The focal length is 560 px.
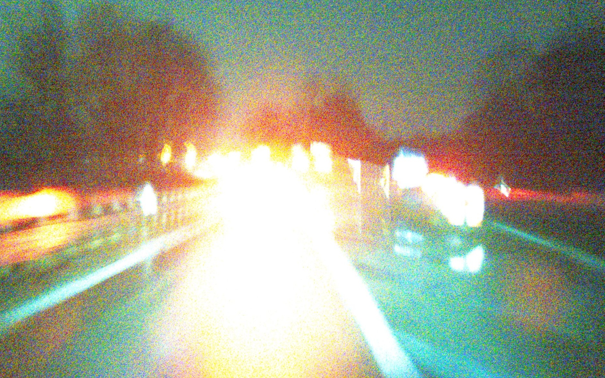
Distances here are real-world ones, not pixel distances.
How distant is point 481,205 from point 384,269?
9.68 meters

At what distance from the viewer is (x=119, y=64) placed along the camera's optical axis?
29.8 meters

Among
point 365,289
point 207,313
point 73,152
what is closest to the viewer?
point 207,313

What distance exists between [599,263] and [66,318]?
948 cm

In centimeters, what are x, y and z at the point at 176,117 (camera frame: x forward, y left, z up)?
(3192, 714, 387)

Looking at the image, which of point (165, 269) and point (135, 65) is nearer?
point (165, 269)

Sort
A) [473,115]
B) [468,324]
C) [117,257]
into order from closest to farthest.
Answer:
[468,324], [117,257], [473,115]

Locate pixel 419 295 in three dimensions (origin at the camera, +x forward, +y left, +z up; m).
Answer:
(7.63, -1.57, -1.36)

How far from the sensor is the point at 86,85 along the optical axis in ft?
100

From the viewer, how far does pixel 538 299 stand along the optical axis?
7376mm

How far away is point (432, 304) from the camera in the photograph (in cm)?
700

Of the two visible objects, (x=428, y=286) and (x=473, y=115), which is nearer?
(x=428, y=286)

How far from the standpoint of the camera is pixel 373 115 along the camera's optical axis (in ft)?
108

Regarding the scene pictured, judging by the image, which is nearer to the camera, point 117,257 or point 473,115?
point 117,257

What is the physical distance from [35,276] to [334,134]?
6135cm

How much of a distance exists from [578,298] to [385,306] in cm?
268

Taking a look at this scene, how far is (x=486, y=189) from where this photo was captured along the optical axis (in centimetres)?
1840

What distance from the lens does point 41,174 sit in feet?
122

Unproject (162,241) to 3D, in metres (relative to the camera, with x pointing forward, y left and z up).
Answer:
(14.12, 3.51, -1.24)

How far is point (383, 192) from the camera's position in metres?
33.2

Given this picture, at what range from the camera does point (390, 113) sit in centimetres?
3255

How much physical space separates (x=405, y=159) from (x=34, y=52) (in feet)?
68.9

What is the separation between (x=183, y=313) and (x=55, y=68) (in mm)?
27239
